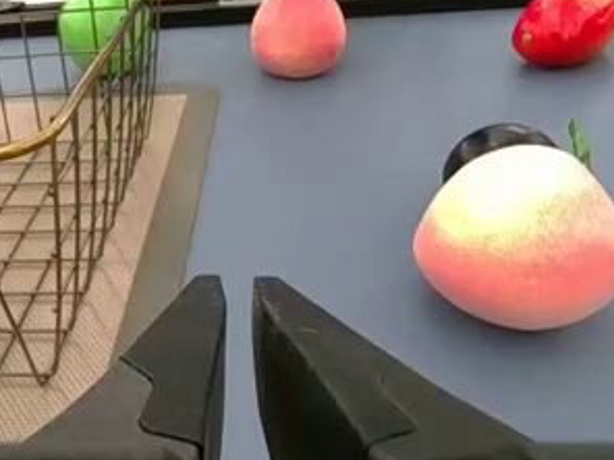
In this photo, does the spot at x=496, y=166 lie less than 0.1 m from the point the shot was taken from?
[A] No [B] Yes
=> [A]
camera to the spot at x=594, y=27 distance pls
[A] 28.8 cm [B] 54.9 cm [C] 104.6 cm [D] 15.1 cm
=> [B]
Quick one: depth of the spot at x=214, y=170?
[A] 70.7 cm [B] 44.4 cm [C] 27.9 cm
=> [B]
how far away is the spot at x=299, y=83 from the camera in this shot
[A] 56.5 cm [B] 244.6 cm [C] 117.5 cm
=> [A]
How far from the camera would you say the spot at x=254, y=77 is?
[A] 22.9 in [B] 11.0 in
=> [A]
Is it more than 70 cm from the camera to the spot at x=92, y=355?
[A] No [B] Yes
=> [A]
